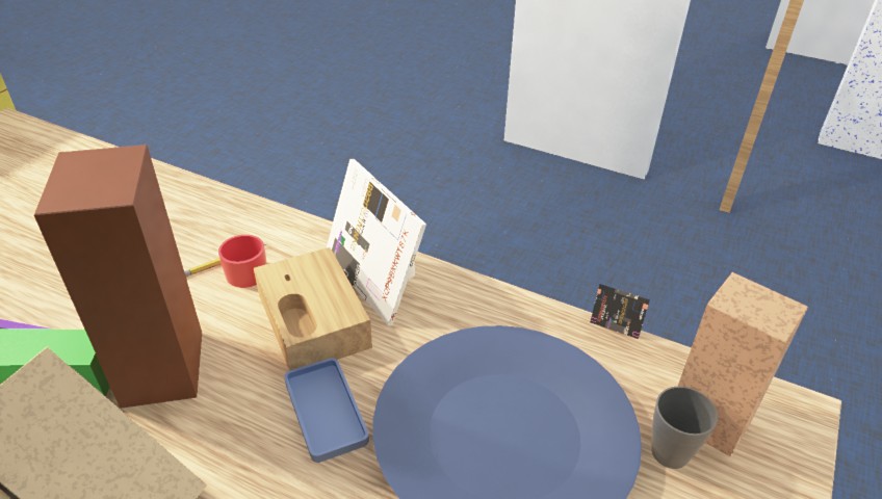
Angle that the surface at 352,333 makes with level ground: 90°
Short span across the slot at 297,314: 3.0 cm
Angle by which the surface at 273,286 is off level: 0°
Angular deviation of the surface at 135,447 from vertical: 53°
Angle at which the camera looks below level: 40°
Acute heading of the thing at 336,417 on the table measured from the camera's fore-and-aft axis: 25°
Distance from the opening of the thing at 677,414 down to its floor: 6.1 cm
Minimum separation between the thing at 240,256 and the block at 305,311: 1.7 cm
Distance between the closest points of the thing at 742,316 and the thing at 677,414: 0.5 cm
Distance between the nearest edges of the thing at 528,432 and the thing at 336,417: 1.1 cm
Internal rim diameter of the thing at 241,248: 4.7 cm
